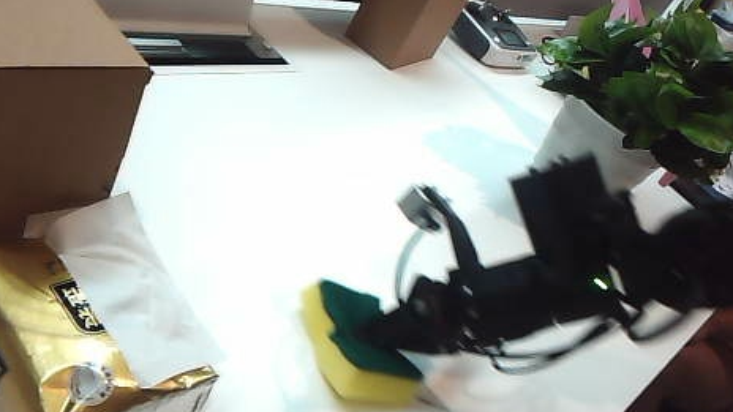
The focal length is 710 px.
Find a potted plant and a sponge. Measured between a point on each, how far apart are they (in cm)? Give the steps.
Potted plant: at (684, 100), depth ≈ 83.3 cm
Sponge: at (360, 371), depth ≈ 52.8 cm
Offset in the image plane ≈ 46.1 cm
Depth offset = 83.3 − 52.8 = 30.5 cm
Distance = √(offset in the image plane² + depth offset²) = √(46.1² + 30.5²) = 55.3 cm
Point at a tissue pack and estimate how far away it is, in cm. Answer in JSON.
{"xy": [73, 411], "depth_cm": 36.3}
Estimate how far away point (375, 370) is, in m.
0.54
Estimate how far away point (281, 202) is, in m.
0.69
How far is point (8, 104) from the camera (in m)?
0.37
